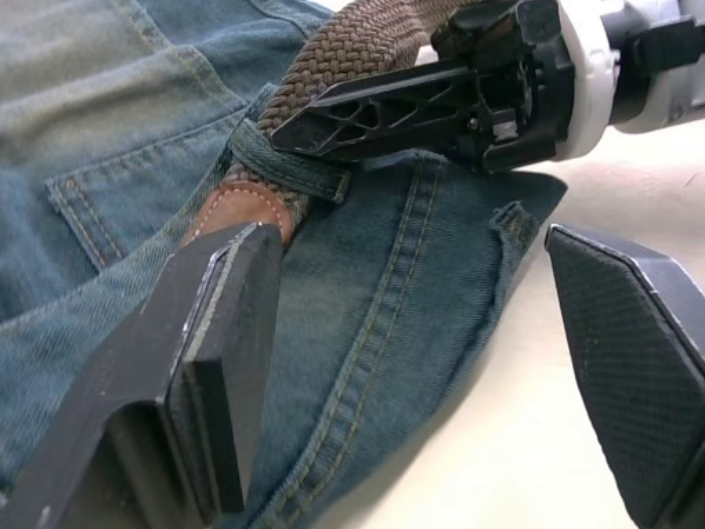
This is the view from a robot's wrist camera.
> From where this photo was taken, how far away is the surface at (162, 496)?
The depth is 62 millimeters.
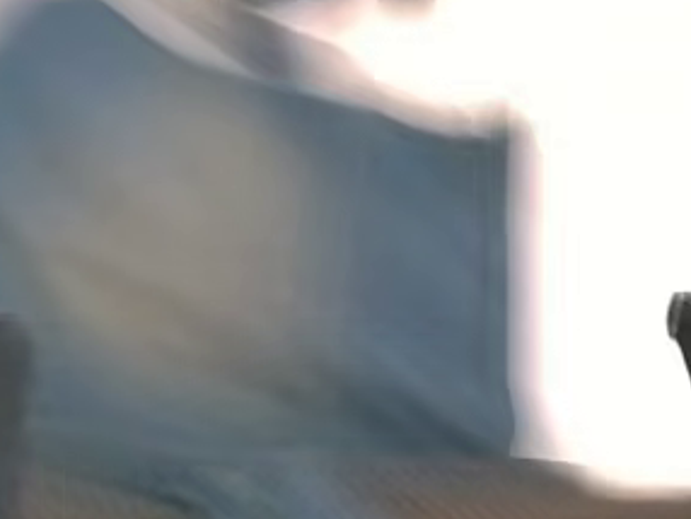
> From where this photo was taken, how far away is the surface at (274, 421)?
The depth is 286 millimeters.
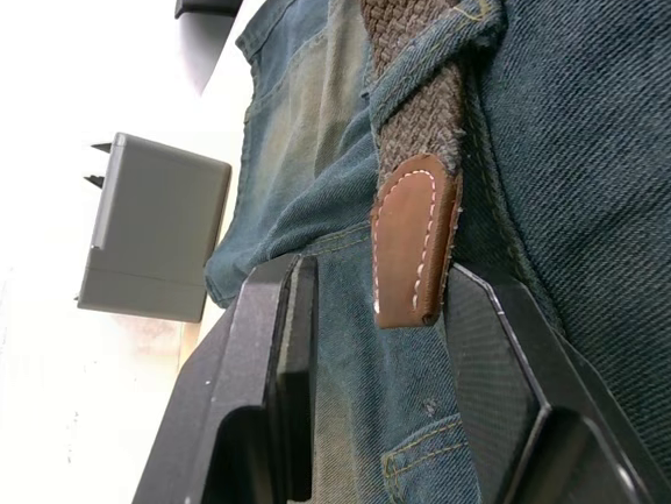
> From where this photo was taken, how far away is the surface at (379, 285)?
The depth is 97 millimeters.
